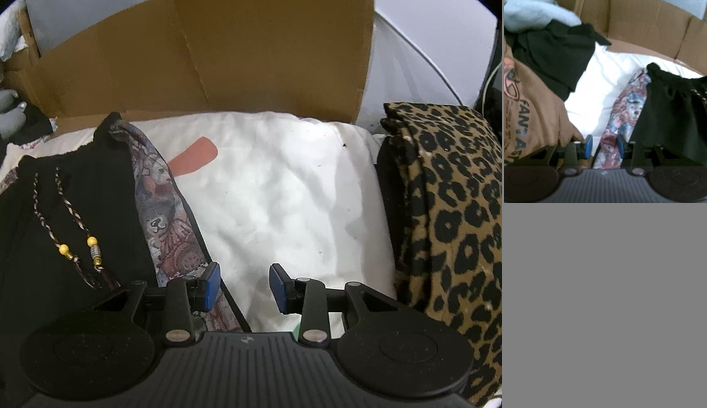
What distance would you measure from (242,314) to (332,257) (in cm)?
8.4

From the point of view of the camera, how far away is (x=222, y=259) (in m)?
0.190

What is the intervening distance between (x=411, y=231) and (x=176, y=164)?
0.248m

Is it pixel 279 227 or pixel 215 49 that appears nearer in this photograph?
pixel 279 227

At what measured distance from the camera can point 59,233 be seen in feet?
0.634

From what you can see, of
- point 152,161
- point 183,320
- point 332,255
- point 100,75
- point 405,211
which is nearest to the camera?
point 183,320

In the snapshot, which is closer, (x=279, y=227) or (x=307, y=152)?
(x=279, y=227)

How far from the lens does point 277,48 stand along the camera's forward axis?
0.760 feet

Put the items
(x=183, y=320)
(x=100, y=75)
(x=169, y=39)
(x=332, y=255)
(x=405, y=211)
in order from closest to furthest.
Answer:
1. (x=183, y=320)
2. (x=405, y=211)
3. (x=332, y=255)
4. (x=169, y=39)
5. (x=100, y=75)

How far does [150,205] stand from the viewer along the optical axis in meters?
0.200

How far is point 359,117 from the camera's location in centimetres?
28.6

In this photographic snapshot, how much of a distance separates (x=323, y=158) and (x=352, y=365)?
0.224m

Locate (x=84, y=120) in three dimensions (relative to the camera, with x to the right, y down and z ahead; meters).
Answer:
(-0.399, -0.227, 0.427)

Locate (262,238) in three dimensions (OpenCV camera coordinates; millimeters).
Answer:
(11, 21, 197)

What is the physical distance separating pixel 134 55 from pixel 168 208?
0.973 ft

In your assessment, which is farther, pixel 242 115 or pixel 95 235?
pixel 242 115

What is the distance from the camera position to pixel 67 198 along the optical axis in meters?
0.216

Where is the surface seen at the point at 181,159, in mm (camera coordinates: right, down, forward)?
(-82, -67, 270)

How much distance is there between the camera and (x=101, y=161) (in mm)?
247

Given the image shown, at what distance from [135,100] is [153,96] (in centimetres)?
4.8

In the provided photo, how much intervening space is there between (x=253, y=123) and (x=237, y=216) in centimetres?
13.8

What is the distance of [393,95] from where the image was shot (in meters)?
0.247

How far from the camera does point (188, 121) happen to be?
1.037ft
